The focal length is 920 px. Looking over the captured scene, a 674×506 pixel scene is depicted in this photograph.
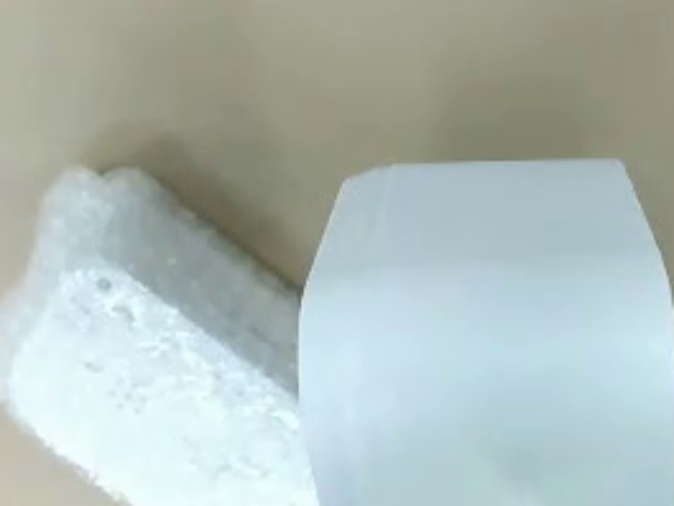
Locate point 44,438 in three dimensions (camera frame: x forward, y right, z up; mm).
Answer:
(283, -95, -58)

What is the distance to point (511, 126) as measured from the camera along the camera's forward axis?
0.27 meters

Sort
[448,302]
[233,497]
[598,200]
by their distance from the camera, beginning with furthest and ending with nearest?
[233,497] → [598,200] → [448,302]

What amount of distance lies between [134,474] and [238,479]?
0.115 ft

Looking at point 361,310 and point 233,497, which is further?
point 233,497

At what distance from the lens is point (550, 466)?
0.10m

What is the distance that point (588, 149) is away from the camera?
27.2 centimetres

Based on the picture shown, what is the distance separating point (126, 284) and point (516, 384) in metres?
0.18

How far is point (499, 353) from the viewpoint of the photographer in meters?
0.10

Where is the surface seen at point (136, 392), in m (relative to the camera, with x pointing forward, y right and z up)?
(0.269, -0.060, -0.041)

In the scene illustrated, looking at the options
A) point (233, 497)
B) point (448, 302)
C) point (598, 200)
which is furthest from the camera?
point (233, 497)

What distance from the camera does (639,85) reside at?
0.26 metres

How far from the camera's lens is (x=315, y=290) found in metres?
0.10

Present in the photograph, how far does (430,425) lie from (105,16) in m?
0.23

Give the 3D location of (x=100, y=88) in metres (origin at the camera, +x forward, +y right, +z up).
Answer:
(0.295, -0.078, 0.054)

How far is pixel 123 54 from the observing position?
289 millimetres

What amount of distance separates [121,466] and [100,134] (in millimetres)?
108

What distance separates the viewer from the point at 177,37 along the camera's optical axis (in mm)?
284

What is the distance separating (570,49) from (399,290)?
184 millimetres

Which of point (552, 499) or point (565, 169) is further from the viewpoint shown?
point (565, 169)

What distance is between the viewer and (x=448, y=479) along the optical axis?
0.331 ft

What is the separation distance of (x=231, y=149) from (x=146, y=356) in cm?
7.3
